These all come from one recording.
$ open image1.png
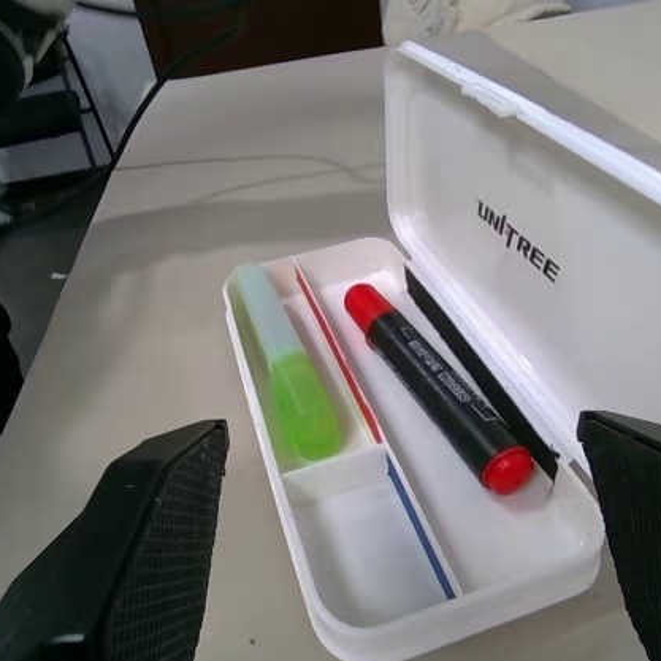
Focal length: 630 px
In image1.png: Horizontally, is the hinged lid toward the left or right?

Right

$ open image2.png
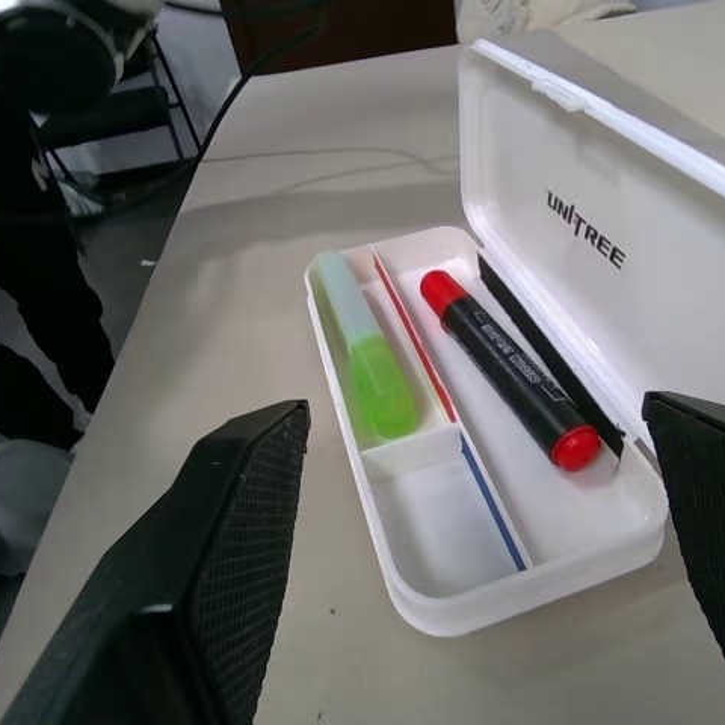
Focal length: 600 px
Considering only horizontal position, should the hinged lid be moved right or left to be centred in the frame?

Left

